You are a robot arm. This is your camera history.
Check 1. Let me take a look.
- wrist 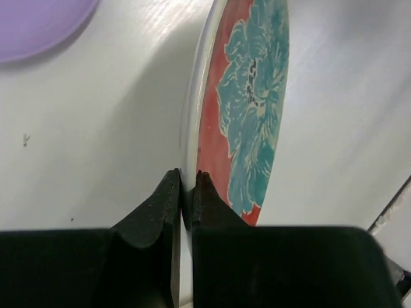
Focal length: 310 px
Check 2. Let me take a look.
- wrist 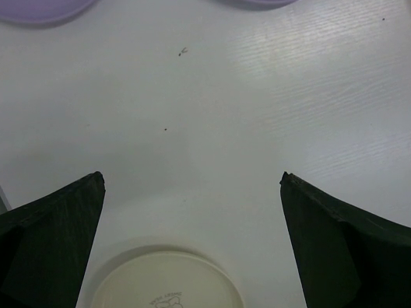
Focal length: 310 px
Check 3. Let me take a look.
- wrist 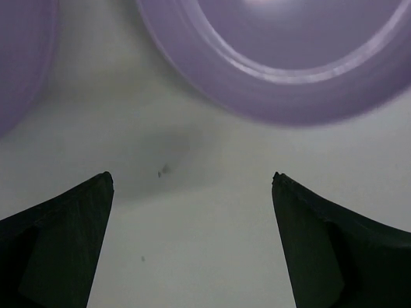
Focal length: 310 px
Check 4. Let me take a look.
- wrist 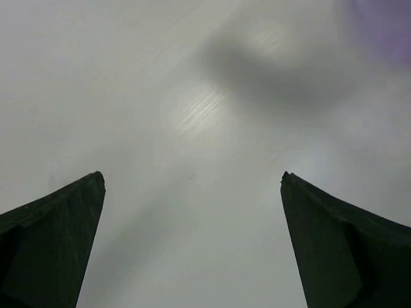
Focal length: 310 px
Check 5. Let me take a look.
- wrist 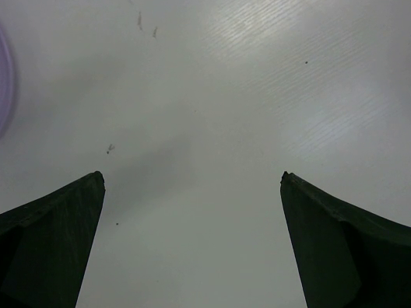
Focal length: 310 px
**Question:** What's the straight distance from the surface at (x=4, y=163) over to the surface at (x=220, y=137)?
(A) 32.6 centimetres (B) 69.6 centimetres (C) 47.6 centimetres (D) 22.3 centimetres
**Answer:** D

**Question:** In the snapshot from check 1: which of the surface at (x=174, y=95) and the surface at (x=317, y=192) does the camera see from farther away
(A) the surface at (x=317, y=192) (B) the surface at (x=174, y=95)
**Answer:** A

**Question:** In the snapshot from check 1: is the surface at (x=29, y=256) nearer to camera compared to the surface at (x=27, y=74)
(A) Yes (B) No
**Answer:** A

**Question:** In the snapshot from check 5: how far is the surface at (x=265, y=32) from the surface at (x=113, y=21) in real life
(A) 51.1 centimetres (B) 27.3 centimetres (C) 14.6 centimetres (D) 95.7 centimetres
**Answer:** C

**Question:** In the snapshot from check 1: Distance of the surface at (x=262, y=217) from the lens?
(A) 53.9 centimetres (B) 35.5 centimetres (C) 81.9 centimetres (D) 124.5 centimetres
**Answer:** B

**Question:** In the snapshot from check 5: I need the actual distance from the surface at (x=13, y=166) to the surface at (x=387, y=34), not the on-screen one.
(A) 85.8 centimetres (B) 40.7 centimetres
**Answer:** B

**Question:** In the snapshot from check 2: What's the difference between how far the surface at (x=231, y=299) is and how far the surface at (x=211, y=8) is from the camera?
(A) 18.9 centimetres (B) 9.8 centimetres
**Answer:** B

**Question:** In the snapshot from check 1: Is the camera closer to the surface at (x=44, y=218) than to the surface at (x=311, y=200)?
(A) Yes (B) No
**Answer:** A

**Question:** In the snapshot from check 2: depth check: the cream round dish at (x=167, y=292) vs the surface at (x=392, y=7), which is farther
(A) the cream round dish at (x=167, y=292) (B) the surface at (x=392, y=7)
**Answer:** A

